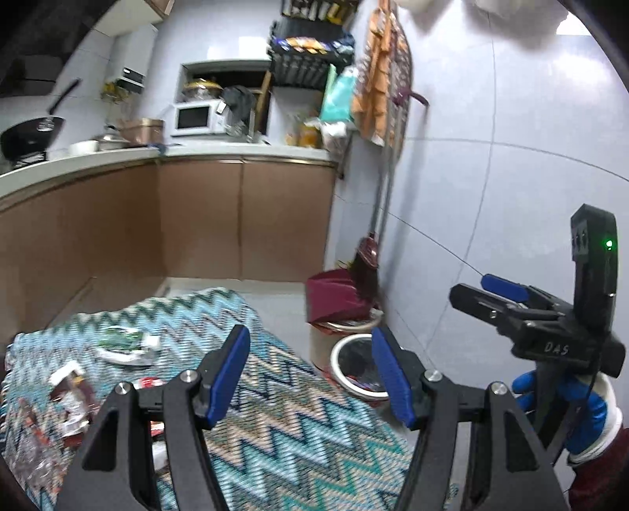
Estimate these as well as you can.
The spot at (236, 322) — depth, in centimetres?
43.9 centimetres
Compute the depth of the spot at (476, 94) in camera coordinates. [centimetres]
38.6 centimetres
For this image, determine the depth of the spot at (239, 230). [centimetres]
118.0 centimetres
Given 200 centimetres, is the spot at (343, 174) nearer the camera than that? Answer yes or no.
Yes
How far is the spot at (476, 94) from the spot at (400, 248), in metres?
0.586 metres
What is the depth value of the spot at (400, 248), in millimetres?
826 millimetres
